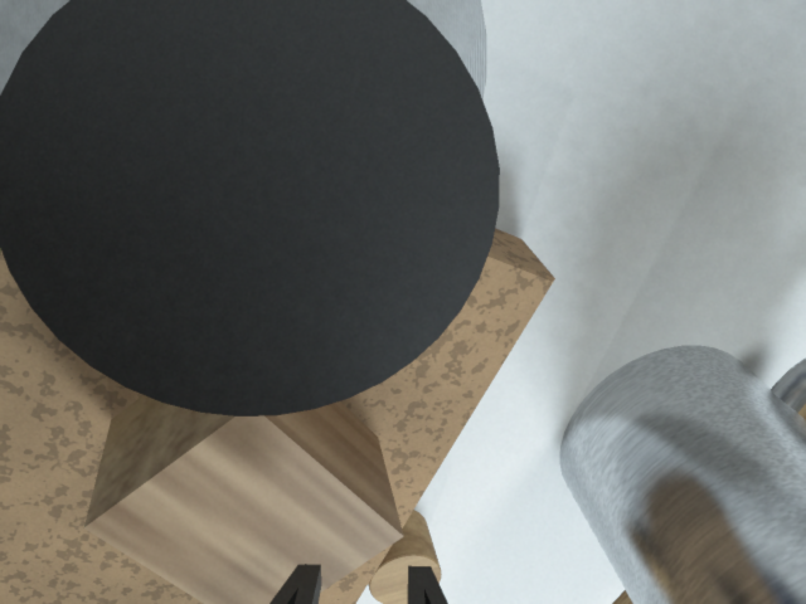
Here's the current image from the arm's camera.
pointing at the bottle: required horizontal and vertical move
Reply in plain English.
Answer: Move 0.0 in to the left and 3.4 in up.
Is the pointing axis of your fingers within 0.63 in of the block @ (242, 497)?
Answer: no
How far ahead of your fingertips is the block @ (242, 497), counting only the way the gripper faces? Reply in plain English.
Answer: Close to 0.5 in.
